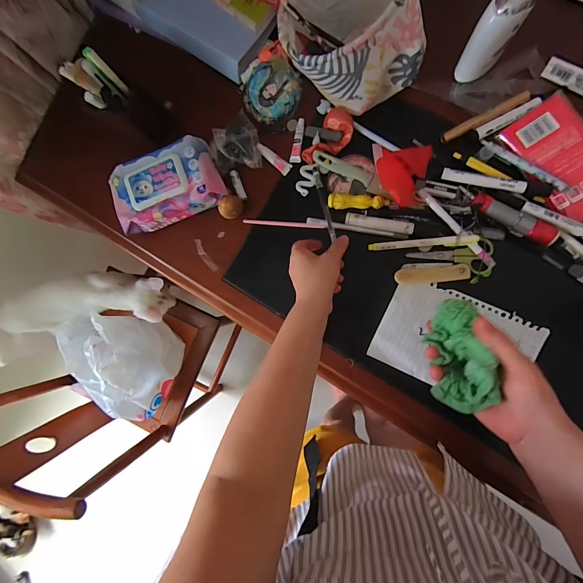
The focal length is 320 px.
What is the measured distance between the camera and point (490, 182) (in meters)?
0.436

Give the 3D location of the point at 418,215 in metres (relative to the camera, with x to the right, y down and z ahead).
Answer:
(0.186, -0.111, 0.466)

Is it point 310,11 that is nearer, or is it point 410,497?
point 410,497

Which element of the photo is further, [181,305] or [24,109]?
[181,305]

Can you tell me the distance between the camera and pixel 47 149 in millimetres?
572

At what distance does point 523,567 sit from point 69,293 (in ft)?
2.754

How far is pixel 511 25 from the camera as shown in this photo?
371mm

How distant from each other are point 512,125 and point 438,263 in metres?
0.211

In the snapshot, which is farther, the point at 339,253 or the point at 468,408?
the point at 339,253

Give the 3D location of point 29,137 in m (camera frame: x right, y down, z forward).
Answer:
(-0.469, -0.276, 0.569)

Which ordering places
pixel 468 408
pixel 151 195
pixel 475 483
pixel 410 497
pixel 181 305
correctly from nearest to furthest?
pixel 410 497 < pixel 468 408 < pixel 475 483 < pixel 151 195 < pixel 181 305

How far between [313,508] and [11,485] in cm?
61.0

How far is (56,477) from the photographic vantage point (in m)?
0.640

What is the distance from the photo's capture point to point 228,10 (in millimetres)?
481

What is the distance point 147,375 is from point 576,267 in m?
0.827

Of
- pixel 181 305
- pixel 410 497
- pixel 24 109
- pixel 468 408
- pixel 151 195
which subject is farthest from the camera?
pixel 181 305

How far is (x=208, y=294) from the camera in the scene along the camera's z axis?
0.523 metres

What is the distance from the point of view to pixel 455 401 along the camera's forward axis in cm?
34.2

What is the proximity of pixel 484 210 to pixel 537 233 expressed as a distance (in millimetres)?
72

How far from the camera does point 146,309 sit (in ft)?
2.190

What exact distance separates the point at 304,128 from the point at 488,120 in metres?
0.260

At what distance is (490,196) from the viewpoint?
43.7cm

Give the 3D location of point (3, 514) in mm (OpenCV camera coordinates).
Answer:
(-1157, 896, 1277)
